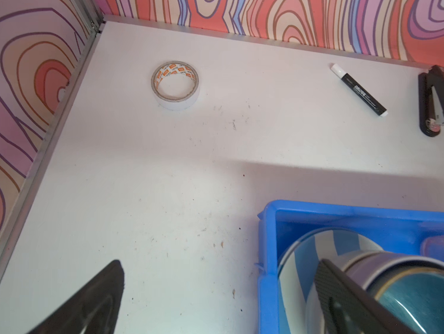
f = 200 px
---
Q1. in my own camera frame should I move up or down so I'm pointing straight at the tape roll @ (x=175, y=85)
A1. up

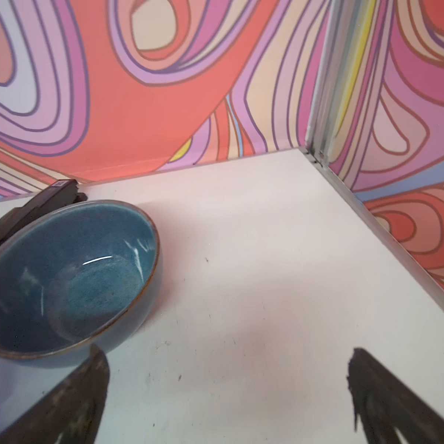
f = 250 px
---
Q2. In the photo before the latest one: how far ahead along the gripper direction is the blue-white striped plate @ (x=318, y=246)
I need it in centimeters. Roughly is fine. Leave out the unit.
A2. 13

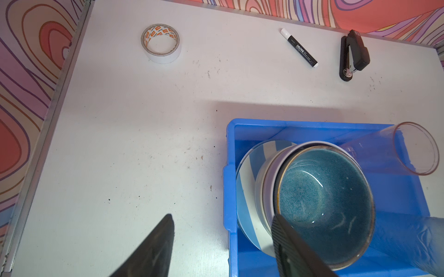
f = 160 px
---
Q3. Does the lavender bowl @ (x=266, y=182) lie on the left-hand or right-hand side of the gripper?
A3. right

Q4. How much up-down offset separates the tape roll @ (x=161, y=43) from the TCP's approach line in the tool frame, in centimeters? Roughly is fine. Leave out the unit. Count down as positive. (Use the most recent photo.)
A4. -11

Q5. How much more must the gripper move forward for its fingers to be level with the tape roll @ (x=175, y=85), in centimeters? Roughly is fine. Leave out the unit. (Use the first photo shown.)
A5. 36

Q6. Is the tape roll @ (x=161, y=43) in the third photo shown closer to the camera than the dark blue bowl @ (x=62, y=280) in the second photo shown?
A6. no

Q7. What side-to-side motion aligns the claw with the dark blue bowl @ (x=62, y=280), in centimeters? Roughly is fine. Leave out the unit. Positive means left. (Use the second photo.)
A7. +17

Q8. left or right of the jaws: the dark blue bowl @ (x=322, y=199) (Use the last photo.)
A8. right

